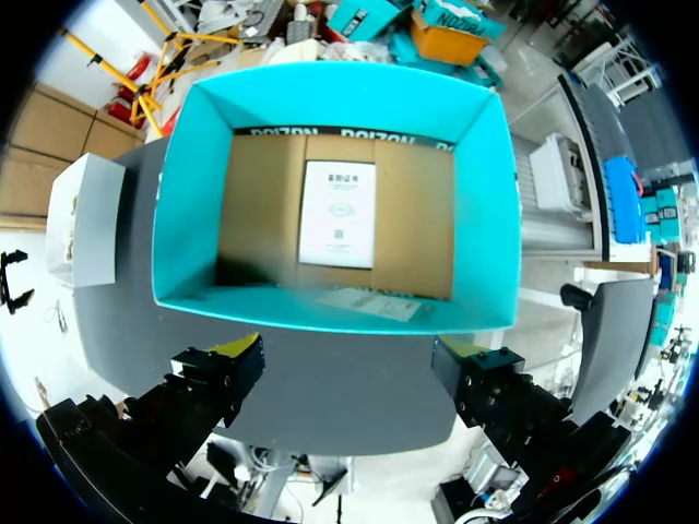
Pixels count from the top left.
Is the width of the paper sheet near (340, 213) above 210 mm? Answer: No.
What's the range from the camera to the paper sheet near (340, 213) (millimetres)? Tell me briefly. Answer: 345 mm or so.
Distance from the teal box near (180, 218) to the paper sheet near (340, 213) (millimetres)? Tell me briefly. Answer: About 229 mm.
